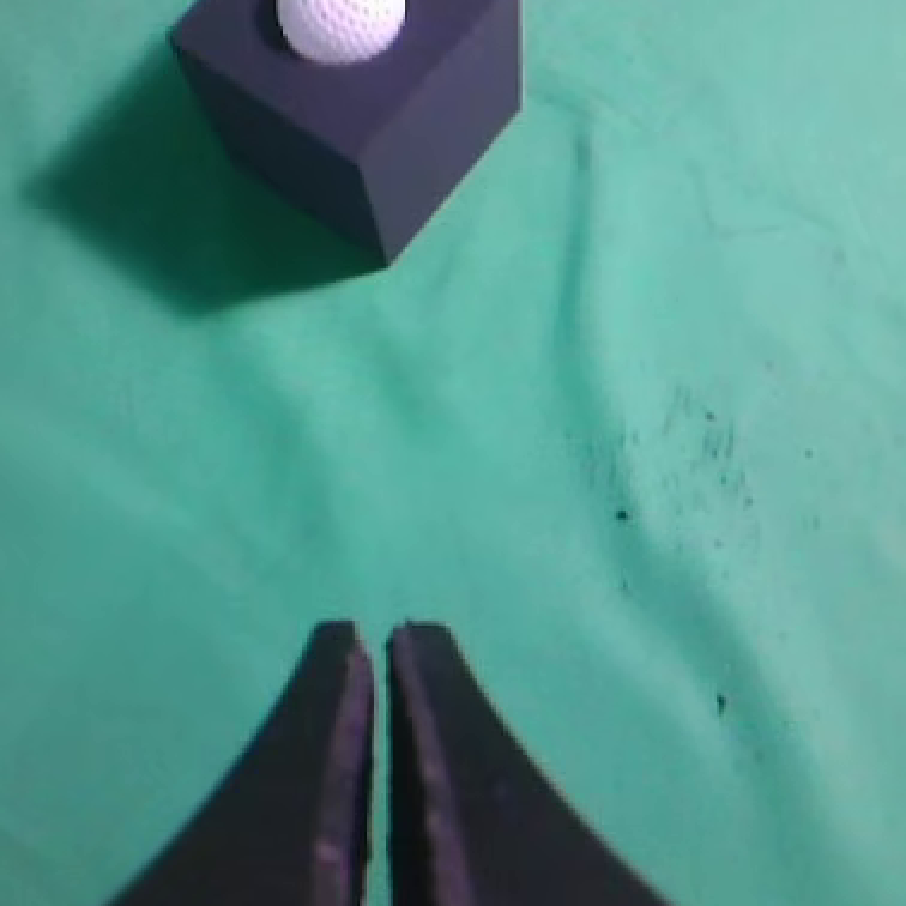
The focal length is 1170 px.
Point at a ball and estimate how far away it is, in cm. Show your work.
Location: (341, 1)
Opposite edges: (276, 1), (406, 1)
Size in pixels = 406 − 276 = 130 px
Actual size ≈ 4.0 cm
Distance = focal length × actual size / size in pixels = 1170 × 4.0 / 130 = 36.0 cm
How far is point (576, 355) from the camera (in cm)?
40.9
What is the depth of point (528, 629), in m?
0.380
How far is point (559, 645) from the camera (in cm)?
37.6
